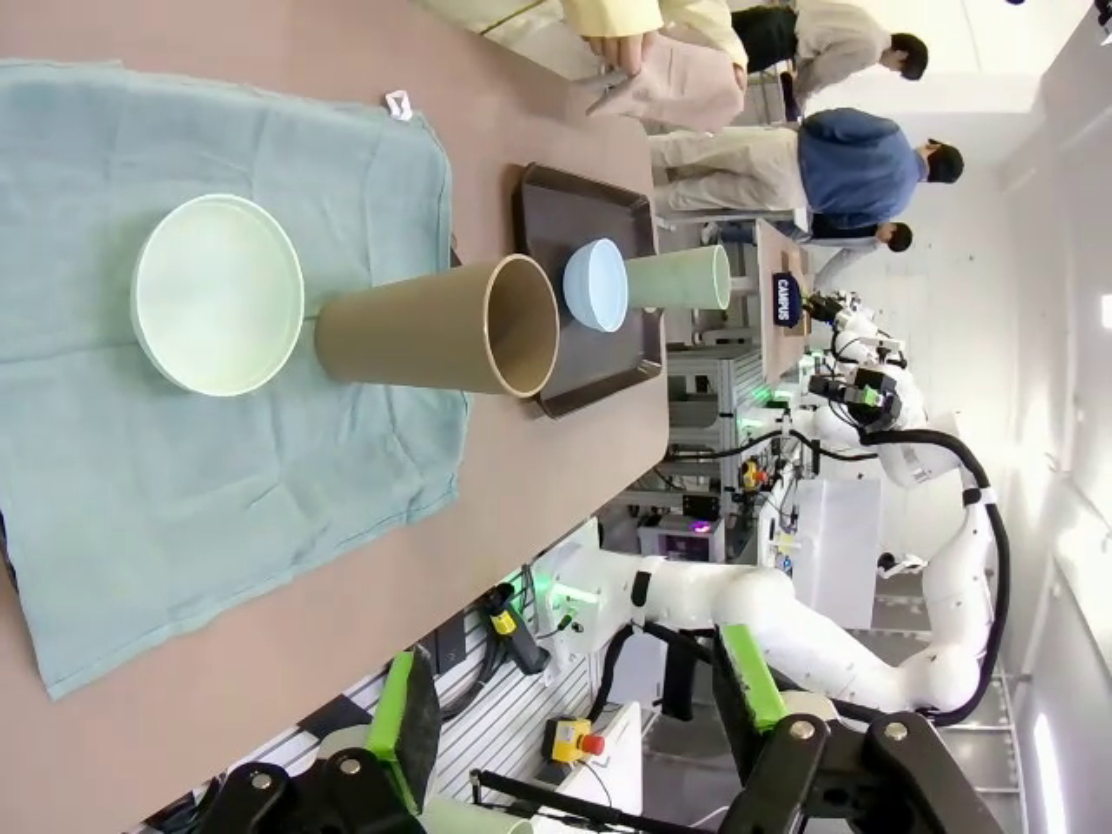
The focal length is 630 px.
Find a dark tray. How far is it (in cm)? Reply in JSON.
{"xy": [565, 209], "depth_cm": 80.7}
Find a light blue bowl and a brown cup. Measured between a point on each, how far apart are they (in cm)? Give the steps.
Light blue bowl: pixel (596, 285), depth ≈ 76.1 cm
Brown cup: pixel (476, 325), depth ≈ 35.2 cm
Difference across the image ≈ 15.6 cm
Depth difference = 76.1 - 35.2 = 40.9 cm
Total distance = sqrt(difference across the image^2 + depth difference^2) = sqrt(15.6^2 + 40.9^2) = 43.8 cm
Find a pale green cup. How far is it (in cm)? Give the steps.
Position in the image: (688, 278)
Opposite edges: (628, 277), (728, 277)
Size in pixels = 728 - 628 = 100 px
Actual size ≈ 13.7 cm
Distance = focal length * actual size / size in pixels = 630 * 13.7 / 100 = 86.3 cm
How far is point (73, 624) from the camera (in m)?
0.29
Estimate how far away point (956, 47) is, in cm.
324.6
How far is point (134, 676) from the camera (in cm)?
32.9
